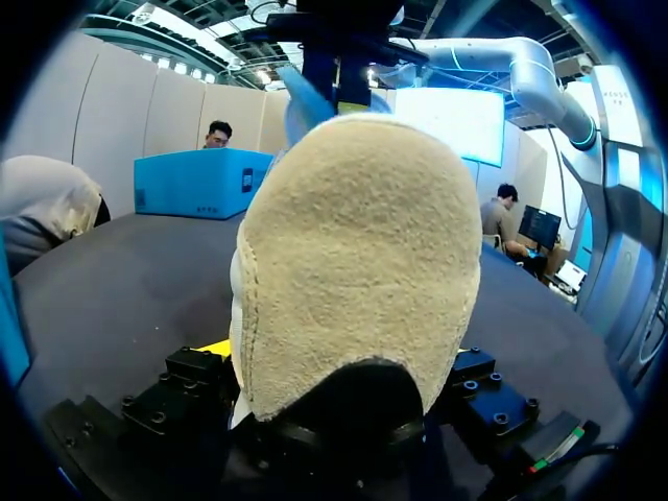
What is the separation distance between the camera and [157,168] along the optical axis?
13.61 inches

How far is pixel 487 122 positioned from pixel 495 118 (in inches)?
3.23

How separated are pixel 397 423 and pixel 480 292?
0.850ft

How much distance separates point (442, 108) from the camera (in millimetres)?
1424

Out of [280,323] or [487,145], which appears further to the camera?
[487,145]

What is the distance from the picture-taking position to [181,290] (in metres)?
0.168

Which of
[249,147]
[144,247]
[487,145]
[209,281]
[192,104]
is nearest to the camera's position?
[209,281]

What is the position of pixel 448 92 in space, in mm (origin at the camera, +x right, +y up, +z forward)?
(1017, 1429, 1329)

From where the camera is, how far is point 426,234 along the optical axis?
0.162 feet

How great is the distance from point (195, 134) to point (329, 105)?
2.593 metres

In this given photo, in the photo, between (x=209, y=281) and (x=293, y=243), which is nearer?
(x=293, y=243)

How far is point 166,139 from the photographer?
144.2 cm

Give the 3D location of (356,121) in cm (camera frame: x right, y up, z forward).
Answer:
(0.6, 3.3, 4.7)

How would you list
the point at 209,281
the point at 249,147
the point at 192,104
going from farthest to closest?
the point at 249,147, the point at 192,104, the point at 209,281

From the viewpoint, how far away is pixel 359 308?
0.161 ft

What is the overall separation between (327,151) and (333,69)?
0.120 m

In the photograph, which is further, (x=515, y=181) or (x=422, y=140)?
(x=515, y=181)

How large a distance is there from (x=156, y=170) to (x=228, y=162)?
197 mm

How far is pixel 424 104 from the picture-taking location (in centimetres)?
153.5

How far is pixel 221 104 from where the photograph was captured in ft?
6.131

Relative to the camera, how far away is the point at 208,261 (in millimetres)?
228

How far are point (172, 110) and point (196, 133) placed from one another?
484 millimetres

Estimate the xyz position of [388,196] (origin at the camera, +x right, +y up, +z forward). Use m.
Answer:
(0.013, 0.013, 0.048)
